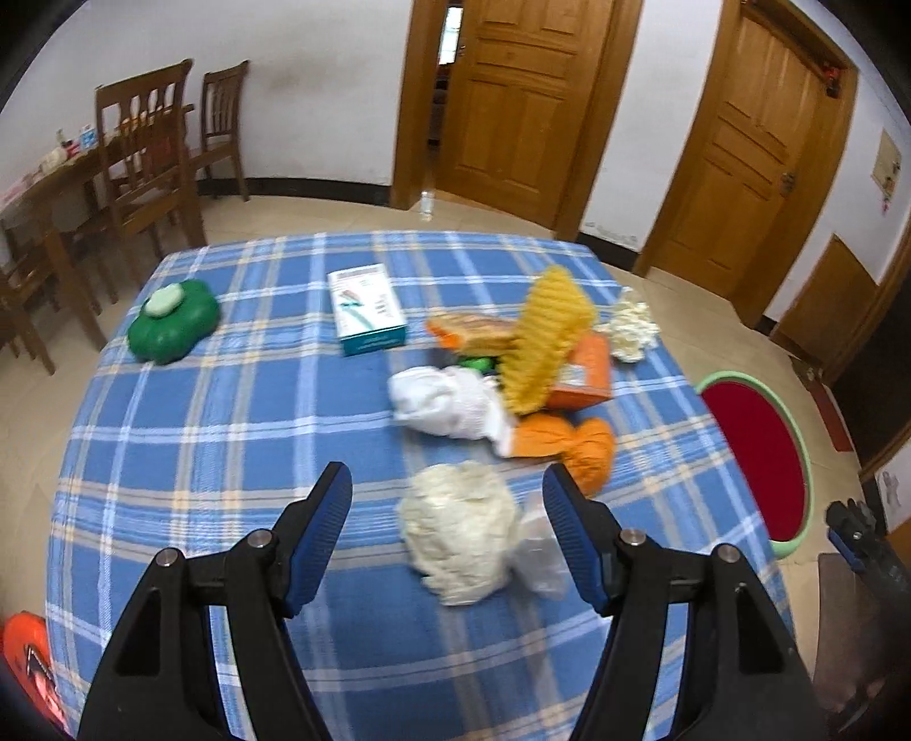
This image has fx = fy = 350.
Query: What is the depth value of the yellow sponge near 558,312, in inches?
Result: 7.2 inches.
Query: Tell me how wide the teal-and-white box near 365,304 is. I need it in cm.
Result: 5.0 centimetres.
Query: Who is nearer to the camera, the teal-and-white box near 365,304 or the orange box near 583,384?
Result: The orange box.
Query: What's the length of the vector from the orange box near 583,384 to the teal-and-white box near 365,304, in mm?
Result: 169 millimetres.
